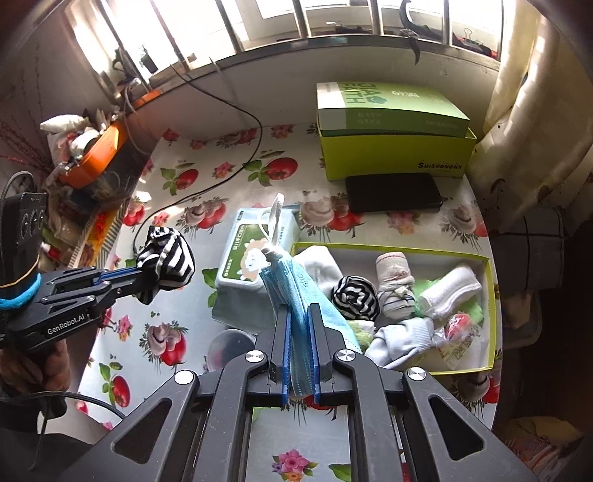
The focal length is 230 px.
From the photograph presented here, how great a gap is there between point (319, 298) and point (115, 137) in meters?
0.713

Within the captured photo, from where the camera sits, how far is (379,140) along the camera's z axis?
303 mm

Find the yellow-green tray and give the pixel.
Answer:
(491, 296)

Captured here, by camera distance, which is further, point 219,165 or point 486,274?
point 219,165

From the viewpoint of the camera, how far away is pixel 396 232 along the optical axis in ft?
1.049

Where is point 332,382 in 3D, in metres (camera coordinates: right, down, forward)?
(0.012, 0.045, 0.069)

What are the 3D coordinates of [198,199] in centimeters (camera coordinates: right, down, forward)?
(-21.0, -11.2, 44.8)

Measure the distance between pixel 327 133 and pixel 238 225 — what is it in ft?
0.612

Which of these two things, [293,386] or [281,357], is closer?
[281,357]

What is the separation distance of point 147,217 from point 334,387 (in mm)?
561

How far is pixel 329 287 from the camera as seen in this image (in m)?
0.268

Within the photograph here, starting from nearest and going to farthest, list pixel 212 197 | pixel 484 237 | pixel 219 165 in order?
pixel 484 237 → pixel 212 197 → pixel 219 165

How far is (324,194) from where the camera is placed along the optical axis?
38.1 centimetres

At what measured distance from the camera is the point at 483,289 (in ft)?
0.767

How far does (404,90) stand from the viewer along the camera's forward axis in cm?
29.1

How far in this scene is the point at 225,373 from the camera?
0.069 metres

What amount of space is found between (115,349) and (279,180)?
487 millimetres

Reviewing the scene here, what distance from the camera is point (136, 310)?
35.8 centimetres
